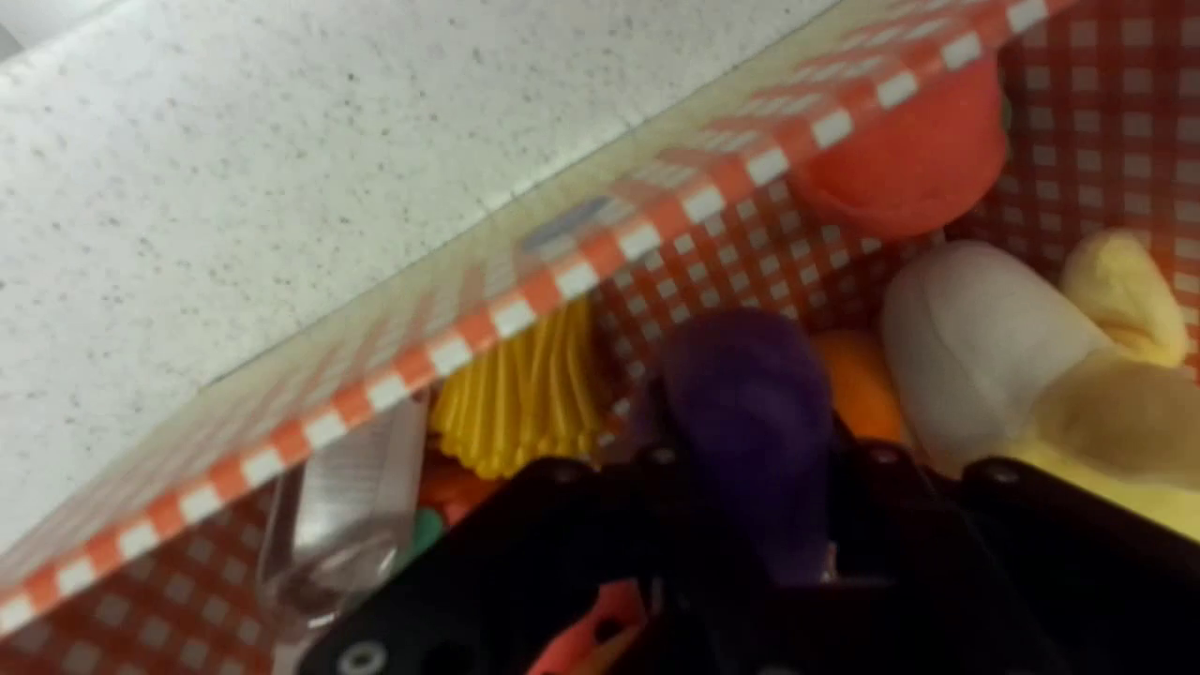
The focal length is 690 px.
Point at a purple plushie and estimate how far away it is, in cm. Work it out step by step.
Position in the image: (739, 367)
Endpoints: (709, 314), (825, 555)
Size in pixels = sqrt((825 - 709)^2 + (555 - 314)^2) = 267 px
True size ≈ 5.5 cm
Distance from the camera = focal length * true size / size in pixels = 690 * 5.5 / 267 = 14.2 cm
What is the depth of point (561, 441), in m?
0.195
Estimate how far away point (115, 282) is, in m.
0.169
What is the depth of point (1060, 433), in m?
0.172
